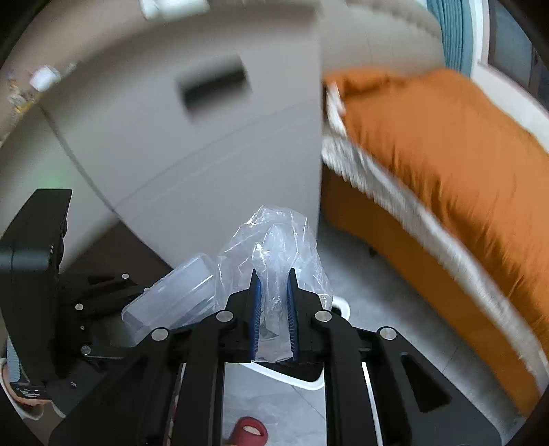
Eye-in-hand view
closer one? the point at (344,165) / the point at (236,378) The point at (344,165).
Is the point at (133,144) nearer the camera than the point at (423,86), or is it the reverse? The point at (133,144).
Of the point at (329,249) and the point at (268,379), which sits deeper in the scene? The point at (329,249).
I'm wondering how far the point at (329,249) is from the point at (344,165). Approx. 0.416 meters.
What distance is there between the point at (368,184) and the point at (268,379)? Approx. 0.645 meters.
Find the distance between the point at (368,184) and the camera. Approx. 0.451 meters.
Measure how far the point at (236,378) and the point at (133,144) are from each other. Approx. 0.709 meters.
